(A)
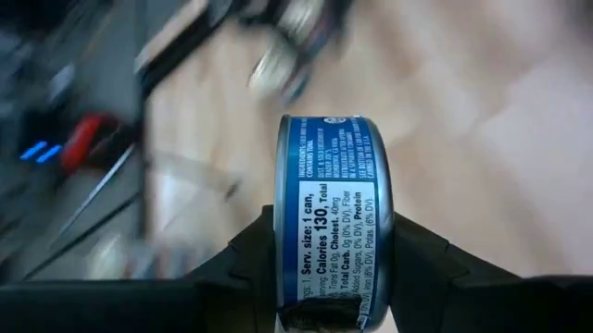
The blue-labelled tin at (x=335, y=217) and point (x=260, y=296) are 3.0 centimetres apart.
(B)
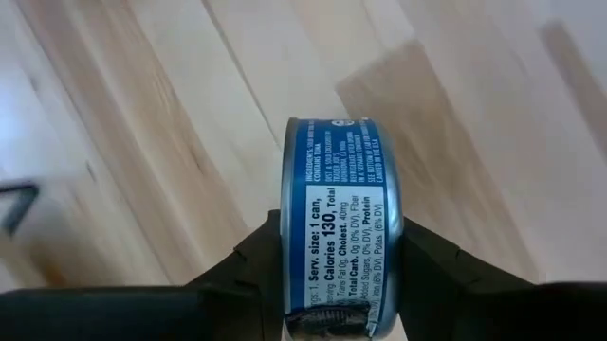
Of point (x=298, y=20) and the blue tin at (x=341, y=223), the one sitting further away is point (x=298, y=20).
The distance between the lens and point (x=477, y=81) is 14.3 centimetres.
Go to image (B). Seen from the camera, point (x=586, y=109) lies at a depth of 13.3 centimetres.
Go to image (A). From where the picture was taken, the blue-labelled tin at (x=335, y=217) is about 8.5 centimetres away.
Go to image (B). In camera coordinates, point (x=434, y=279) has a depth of 6.6 centimetres.
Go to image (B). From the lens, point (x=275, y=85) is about 17.2 centimetres away.
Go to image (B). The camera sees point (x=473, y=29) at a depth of 14.1 centimetres.
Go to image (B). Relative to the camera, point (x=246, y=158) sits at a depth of 18.4 centimetres.
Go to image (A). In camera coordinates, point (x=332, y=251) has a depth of 8.4 centimetres.
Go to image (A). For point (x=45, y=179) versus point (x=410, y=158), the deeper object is point (x=45, y=179).
